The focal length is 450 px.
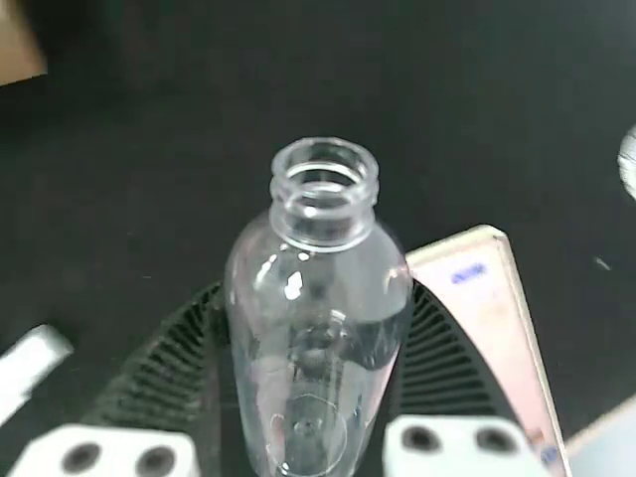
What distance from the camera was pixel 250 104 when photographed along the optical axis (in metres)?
0.231

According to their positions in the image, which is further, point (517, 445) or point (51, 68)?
point (51, 68)

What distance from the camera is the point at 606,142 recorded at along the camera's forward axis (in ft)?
0.939

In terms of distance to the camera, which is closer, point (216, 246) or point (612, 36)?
point (216, 246)

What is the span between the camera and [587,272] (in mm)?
276

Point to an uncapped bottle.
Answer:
[322, 189]

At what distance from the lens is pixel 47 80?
20.9cm

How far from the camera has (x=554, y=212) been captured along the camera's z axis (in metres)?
0.272

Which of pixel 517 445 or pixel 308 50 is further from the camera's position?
pixel 308 50

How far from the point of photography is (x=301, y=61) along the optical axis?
238 mm

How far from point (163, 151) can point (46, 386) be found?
0.392ft

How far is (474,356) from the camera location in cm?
9.7

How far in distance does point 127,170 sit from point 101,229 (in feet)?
0.099

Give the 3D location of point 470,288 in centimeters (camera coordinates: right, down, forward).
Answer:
(8.8, 3.1, 25.3)

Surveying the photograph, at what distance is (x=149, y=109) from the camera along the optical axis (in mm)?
219

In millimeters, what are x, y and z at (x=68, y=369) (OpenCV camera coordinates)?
(-111, 62, 206)

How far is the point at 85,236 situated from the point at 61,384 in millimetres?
68

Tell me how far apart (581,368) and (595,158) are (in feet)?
0.425
